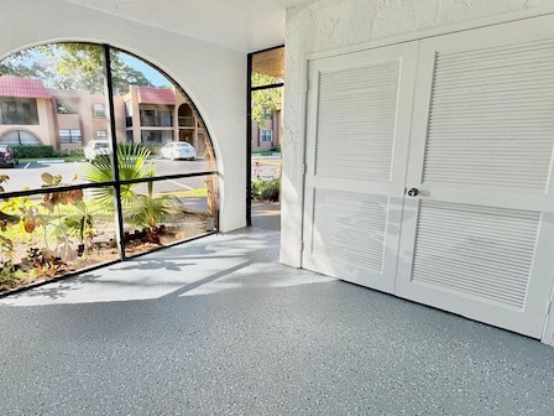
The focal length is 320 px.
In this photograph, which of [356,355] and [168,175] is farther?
[168,175]

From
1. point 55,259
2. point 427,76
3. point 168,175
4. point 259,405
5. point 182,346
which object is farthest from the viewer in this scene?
point 168,175

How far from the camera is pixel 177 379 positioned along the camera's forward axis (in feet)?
6.02

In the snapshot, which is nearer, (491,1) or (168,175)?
(491,1)

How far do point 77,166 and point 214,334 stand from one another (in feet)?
7.20

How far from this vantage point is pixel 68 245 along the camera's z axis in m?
3.18

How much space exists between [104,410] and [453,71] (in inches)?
120

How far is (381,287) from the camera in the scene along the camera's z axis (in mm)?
3019

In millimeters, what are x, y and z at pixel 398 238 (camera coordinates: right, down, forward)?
(977, 249, 2848)

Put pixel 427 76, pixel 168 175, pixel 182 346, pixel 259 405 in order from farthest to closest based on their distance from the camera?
pixel 168 175
pixel 427 76
pixel 182 346
pixel 259 405

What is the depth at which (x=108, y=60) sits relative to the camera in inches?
120

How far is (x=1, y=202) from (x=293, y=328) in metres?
2.72

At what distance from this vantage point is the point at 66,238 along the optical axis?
3134 millimetres

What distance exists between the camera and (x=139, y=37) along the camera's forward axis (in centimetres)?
319

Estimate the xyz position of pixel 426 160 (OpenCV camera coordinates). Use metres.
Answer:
(1.11, -0.37, 2.65)

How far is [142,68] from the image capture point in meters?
3.42

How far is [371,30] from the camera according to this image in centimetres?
268

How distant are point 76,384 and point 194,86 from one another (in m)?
3.32

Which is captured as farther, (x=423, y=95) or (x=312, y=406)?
(x=423, y=95)

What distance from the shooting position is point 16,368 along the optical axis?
1.80 metres

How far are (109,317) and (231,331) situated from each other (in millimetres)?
985

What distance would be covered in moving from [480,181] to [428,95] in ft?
2.34

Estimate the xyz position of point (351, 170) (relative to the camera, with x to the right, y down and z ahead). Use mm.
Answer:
(635, -337, 2995)
